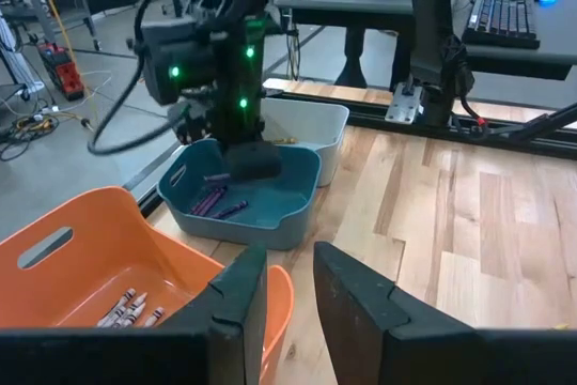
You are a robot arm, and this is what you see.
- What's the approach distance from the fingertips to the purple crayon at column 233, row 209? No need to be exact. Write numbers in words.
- thirty-eight centimetres
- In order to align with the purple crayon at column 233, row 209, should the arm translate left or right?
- left
